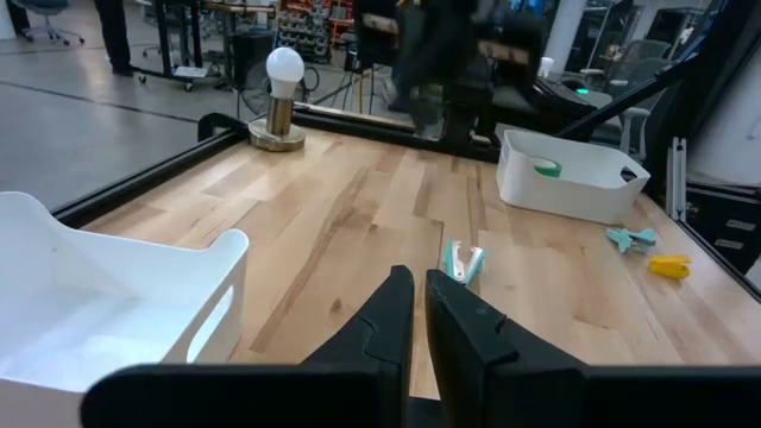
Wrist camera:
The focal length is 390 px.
Looking at the wrist feed, should the fingers be moved up or down to point at the white tray @ (117, 302)? Down
How far should the hand move laterally to line up with the white tray @ (117, 302)? No need to be exact. Left 23 cm
Given the gripper's current pointing direction, how far ahead of the fingertips is the white tray @ (117, 302)? No need to be exact. About 18 cm
